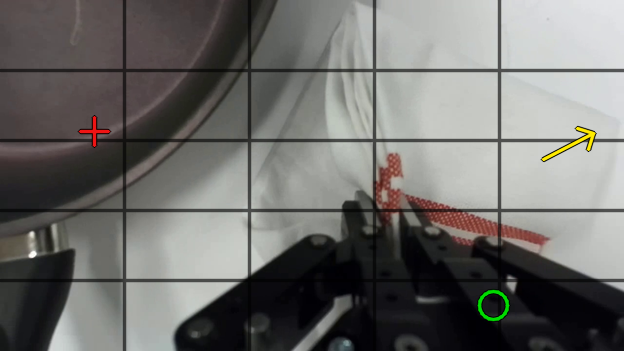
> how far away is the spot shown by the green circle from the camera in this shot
Estimated at 8.8cm.
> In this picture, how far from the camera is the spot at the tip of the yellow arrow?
I'd estimate 19.1cm.
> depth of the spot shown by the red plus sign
About 20.7cm.
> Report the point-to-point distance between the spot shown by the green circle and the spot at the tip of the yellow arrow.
Around 15.7cm.
